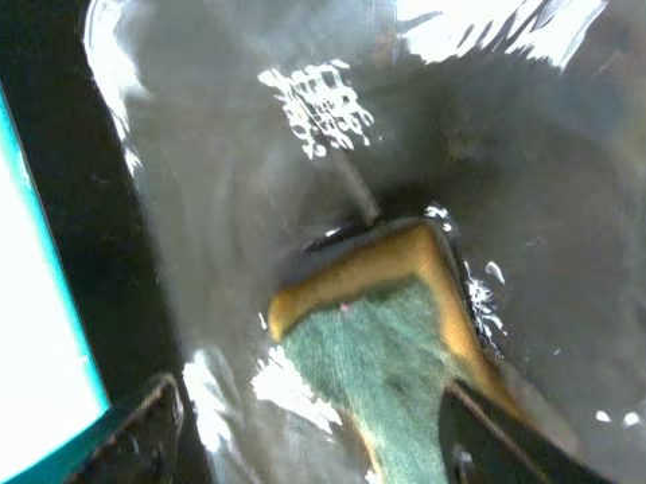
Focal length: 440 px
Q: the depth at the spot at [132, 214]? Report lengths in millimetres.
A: approximately 149 millimetres
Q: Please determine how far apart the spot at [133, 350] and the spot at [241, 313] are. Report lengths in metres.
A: approximately 0.039 metres
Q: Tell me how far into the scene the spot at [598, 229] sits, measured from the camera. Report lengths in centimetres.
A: approximately 13.0 centimetres
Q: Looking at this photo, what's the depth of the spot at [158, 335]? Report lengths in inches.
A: approximately 6.2 inches
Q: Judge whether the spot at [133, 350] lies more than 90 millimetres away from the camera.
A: yes
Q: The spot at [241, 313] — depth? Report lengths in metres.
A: approximately 0.160 metres
